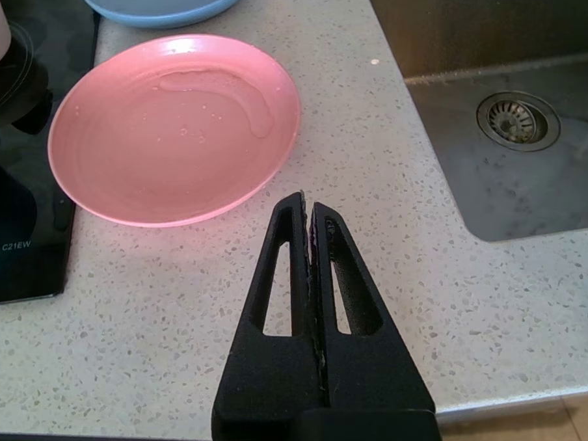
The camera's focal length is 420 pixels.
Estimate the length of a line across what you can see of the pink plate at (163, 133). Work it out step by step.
Physical size ≈ 19.8 cm
Edge pixels: (48, 156), (300, 106)
Size in pixels = √((300 - 48)² + (156 - 106)²) = 257 px
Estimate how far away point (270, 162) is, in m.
0.320
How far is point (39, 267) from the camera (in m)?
0.306
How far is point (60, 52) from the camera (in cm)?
43.7
